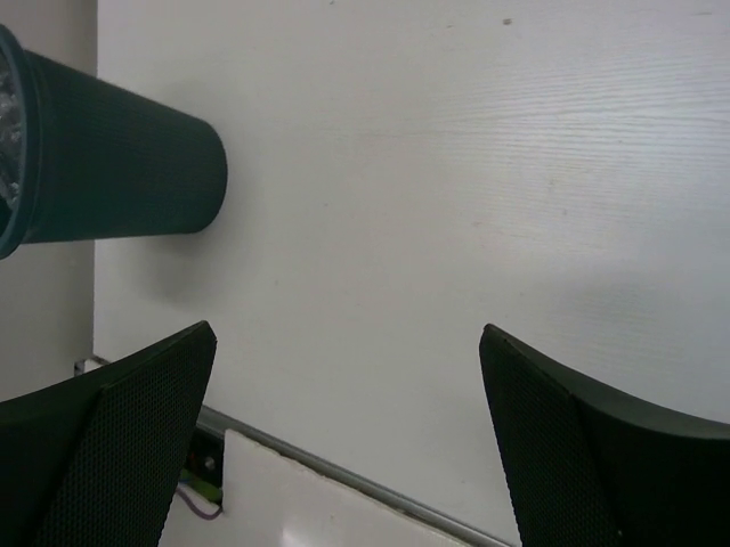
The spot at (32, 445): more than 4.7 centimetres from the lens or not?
yes
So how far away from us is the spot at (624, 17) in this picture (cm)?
roughly 34.5 centimetres
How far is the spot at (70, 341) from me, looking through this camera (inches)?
roughly 33.3 inches
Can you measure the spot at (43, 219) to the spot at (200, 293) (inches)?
roughly 9.8 inches
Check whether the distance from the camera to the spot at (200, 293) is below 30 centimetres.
no
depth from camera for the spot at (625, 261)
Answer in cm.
roughly 35.6 centimetres
